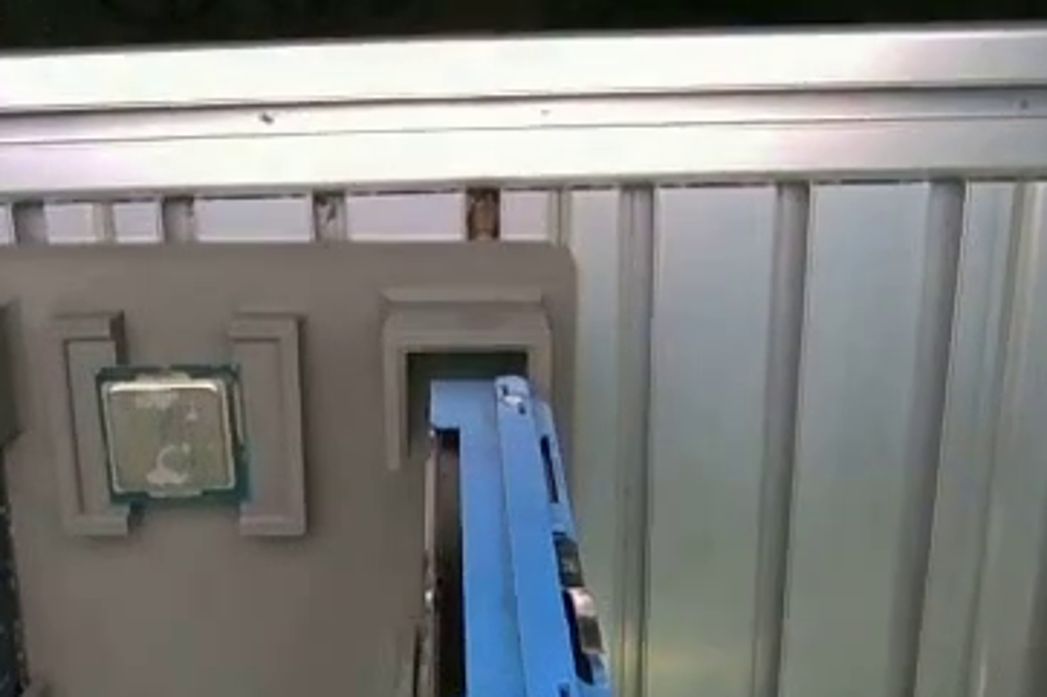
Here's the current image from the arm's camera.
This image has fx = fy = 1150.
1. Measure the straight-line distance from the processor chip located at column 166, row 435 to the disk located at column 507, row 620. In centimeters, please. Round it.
My estimate is 16cm.
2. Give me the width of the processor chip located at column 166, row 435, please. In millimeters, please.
roughly 36mm
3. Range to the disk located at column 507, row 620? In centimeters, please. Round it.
Estimated at 16cm.
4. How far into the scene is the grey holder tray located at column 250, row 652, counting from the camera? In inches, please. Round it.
Looks like 13in.
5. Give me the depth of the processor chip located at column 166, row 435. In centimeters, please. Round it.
30cm, roughly.
